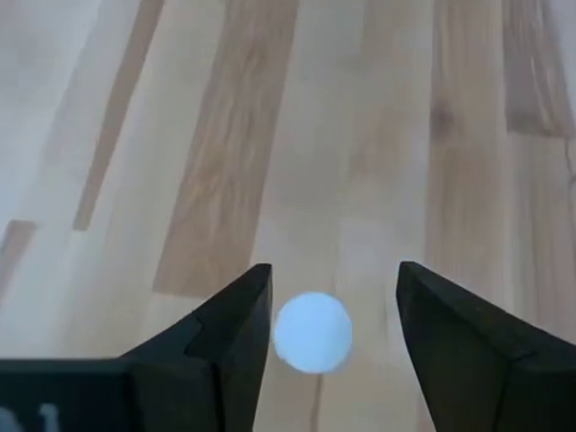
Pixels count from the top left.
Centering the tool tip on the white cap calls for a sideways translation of 0.006 m to the left.
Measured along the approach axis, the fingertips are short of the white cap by 0.014 m.
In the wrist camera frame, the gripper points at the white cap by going down.
